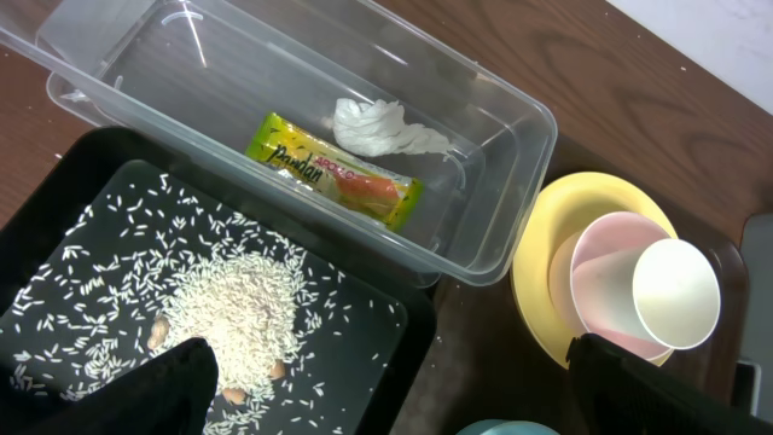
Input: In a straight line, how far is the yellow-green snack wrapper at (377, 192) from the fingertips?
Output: about 8.7 inches
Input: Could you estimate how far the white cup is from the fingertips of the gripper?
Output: about 10.0 inches
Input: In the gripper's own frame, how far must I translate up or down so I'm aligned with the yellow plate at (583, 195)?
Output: 2.8 inches down
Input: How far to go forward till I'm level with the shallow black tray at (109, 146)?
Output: about 7.7 inches
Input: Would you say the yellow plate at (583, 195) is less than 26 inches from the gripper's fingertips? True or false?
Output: true
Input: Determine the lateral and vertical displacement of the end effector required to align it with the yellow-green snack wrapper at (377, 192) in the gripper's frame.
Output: 0.4 inches left, 1.8 inches down
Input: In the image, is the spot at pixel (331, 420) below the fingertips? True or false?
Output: true
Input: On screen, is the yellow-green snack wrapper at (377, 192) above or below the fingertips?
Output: above
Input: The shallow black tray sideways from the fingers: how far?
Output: 7.8 inches left
